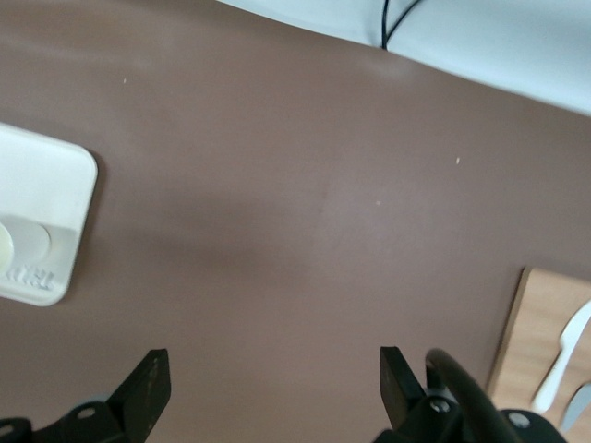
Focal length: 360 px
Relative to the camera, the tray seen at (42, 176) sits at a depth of 47.7 cm.
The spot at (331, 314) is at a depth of 49.8 cm.
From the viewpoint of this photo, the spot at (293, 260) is 49.4 cm away.
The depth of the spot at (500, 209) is 50.0 cm.
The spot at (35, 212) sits 47.9 cm from the camera.
